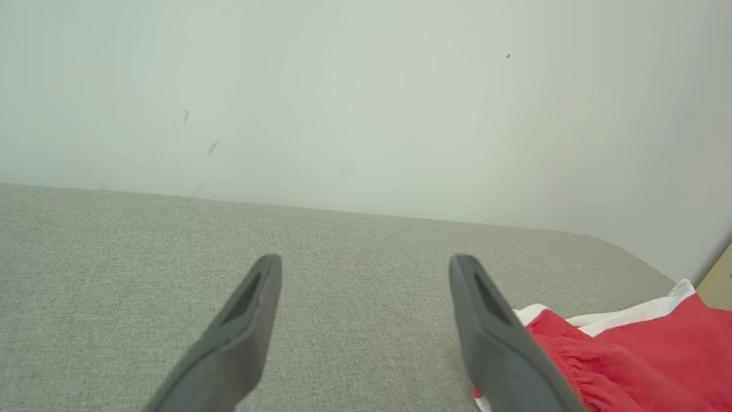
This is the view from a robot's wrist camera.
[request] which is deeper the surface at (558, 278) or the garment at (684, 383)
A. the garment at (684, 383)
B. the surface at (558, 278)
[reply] B.
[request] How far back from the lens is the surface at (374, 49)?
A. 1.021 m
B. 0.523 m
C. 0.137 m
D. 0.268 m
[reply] B.
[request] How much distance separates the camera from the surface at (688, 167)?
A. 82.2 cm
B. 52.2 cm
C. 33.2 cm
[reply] A.
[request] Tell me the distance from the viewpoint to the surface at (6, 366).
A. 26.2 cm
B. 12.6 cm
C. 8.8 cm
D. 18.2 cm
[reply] D.
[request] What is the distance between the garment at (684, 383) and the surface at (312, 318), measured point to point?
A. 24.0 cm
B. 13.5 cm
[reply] A.
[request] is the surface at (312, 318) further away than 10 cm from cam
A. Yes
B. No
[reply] A.
